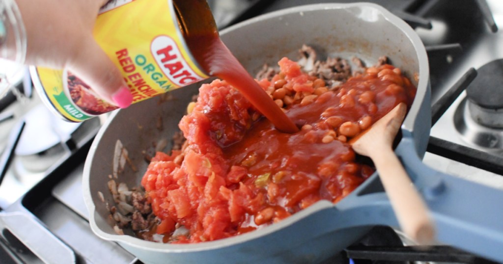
In reality, the stream of sauce is 17 millimetres wide.
Taking its longest dimension, the food mixture in pot measures about 277 millimetres.
The food mixture in pot @ (260, 154) and the stream of sauce @ (237, 77) are 69 millimetres apart.
